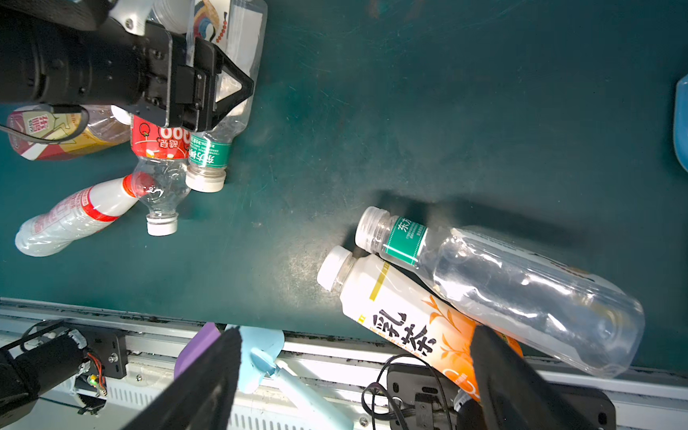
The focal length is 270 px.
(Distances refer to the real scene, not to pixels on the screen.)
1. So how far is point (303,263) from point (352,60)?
about 21.8 centimetres
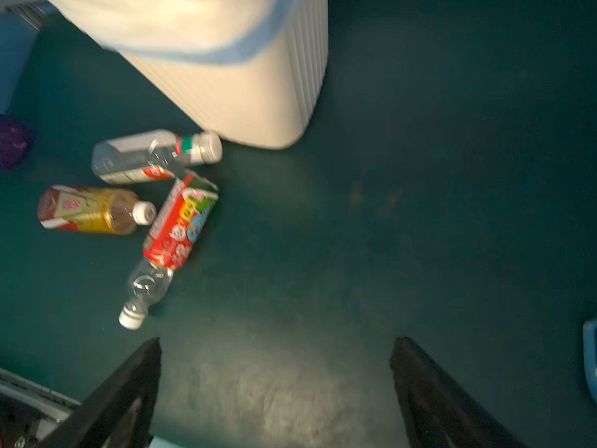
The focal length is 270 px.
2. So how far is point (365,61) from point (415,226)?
about 24.5 centimetres
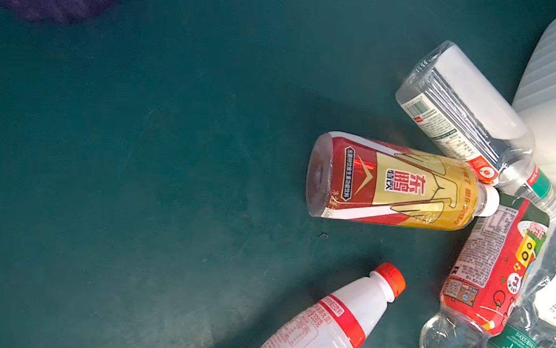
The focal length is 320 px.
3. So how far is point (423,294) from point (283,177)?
about 18.4 centimetres
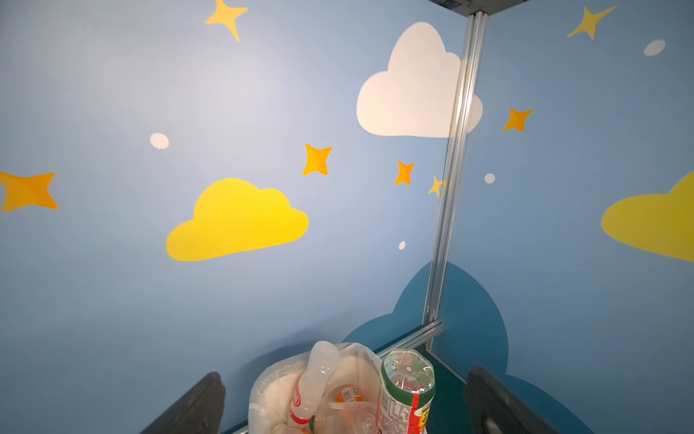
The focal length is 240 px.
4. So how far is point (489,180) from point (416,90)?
about 29.0 centimetres
